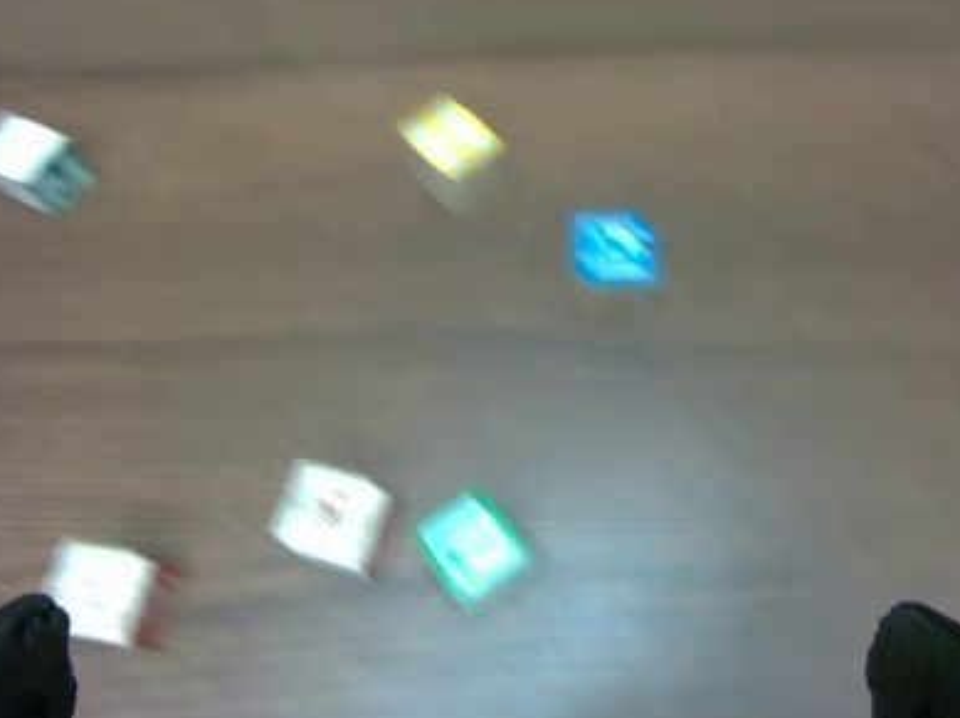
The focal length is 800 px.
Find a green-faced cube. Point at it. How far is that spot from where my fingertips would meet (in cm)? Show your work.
Where the fingertips would meet: pixel (487, 641), depth: about 9.5 cm
Green-faced cube: pixel (28, 156), depth: about 36.7 cm
Ahead = object depth - fingertip depth = 36.7 - 9.5 = 27.2 cm
Right of the fingertips: about -21.3 cm
Down from the fingertips: about -12.3 cm
Distance = sqrt(ahead^2 + right^2 + down^2) = sqrt(27.2^2 + (-21.3)^2 + (-12.3)^2) = 36.7 cm
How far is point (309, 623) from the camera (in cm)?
29.7
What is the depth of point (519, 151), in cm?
38.1
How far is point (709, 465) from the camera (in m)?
0.309
